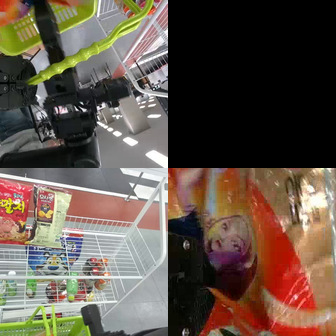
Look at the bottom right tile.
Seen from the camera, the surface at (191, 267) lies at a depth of 0.154 meters.
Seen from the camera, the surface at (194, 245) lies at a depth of 0.155 meters.
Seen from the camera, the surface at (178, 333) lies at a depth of 0.141 meters.
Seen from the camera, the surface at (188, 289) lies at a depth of 0.150 meters.
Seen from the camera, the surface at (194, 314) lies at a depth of 0.151 meters.
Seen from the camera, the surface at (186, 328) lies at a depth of 0.146 meters.
